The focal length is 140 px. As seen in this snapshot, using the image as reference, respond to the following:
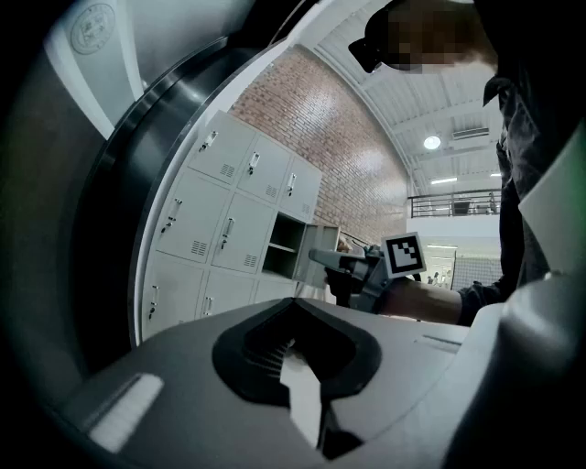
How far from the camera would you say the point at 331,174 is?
1.80 metres

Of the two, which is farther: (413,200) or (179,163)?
(413,200)

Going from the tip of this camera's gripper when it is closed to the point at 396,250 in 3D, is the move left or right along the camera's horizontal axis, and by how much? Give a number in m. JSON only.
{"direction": "right", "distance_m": 0.142}

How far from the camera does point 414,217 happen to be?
156.52 inches

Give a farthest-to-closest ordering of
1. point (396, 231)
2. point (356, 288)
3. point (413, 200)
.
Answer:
1. point (413, 200)
2. point (396, 231)
3. point (356, 288)

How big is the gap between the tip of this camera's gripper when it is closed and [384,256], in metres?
0.14

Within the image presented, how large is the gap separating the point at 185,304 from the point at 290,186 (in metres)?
0.96

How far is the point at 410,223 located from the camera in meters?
3.97

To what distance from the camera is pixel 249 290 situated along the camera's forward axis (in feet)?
2.54

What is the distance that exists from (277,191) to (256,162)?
0.752 feet

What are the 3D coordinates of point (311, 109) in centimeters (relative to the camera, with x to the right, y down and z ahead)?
(26.9, -181.0, 161.7)

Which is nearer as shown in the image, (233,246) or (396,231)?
(233,246)

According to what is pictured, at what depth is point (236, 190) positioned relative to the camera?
2.408 feet

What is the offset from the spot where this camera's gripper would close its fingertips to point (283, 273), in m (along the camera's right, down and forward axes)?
(-0.085, 0.257, 0.921)

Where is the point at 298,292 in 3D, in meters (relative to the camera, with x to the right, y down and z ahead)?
(0.052, 0.566, 1.246)

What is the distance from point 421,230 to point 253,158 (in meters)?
5.42

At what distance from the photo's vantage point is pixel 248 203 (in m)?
0.77

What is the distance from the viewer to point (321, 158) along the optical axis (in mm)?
1696

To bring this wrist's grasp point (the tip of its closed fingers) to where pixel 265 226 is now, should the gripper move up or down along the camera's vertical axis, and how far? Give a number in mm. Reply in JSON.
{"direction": "up", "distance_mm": 92}

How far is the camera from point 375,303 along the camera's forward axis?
17.6cm

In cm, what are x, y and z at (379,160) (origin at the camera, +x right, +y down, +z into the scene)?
(208.3, -175.0, 280.8)

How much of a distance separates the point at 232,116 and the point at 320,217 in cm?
133.2

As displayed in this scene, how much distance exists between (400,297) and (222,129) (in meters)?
1.05

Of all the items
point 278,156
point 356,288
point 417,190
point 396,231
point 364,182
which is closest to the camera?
point 356,288

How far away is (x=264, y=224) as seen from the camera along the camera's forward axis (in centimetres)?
83.0

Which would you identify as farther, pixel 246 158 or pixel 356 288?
pixel 246 158

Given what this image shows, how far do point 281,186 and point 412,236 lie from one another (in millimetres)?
832
